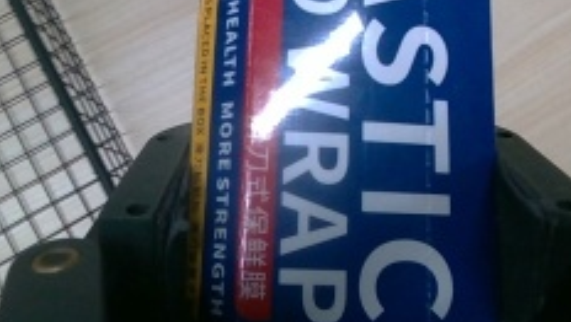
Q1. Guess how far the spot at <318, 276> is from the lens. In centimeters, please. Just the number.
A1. 7.7

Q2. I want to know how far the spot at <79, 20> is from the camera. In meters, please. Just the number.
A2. 0.255

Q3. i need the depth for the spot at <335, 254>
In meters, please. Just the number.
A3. 0.078

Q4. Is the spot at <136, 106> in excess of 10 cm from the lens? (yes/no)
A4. yes

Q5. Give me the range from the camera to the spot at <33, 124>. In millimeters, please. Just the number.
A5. 251

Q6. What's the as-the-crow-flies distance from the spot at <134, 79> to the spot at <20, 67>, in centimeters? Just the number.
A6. 5.5

